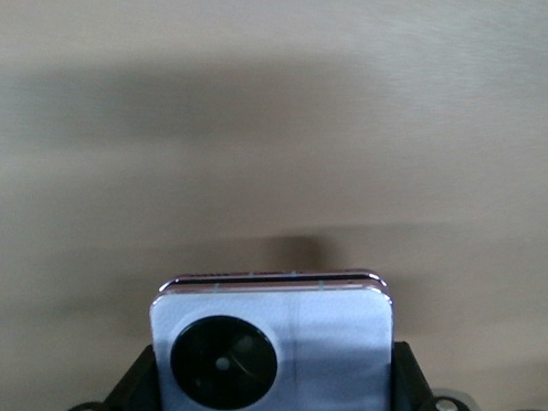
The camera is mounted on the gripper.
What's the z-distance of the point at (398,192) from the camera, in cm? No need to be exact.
Roughly 17cm from the viewpoint.
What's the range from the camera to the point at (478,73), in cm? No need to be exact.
It's 16cm away.
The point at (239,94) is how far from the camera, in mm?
Somewhere near 166mm.
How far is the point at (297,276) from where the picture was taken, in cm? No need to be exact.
About 14cm.
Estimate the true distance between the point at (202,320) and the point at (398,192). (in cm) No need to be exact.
Straight line: 9cm.
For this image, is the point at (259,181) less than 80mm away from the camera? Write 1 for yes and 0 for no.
0
